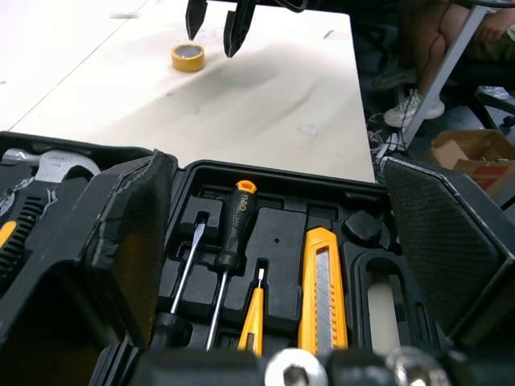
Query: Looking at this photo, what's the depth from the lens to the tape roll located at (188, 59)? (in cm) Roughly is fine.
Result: 41 cm.
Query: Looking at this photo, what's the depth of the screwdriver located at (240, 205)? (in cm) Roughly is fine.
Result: 25 cm.
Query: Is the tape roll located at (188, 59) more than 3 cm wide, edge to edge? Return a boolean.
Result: True
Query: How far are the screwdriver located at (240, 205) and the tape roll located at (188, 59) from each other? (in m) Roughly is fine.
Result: 0.26 m.
